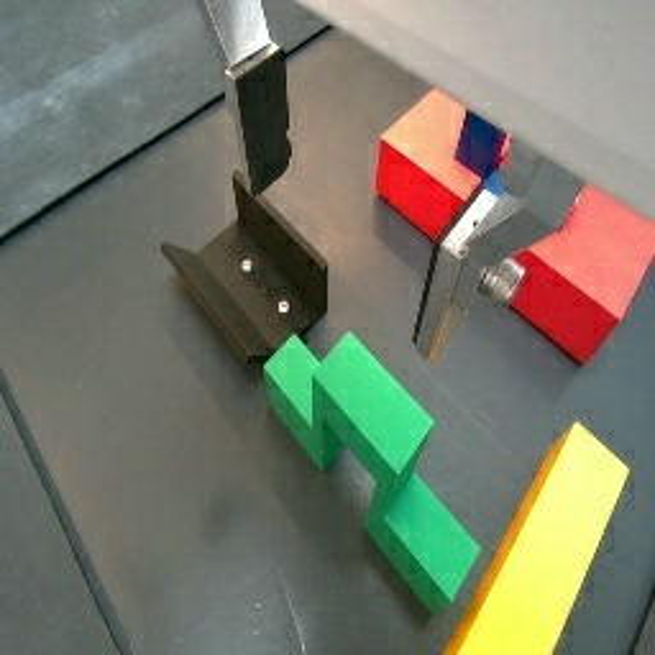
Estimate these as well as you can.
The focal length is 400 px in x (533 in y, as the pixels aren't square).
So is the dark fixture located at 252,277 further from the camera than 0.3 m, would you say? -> yes
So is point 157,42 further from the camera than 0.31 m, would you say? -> yes
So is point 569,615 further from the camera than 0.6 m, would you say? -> no
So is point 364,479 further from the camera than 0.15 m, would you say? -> yes
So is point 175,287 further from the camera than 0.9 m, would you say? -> no
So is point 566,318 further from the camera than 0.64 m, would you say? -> no
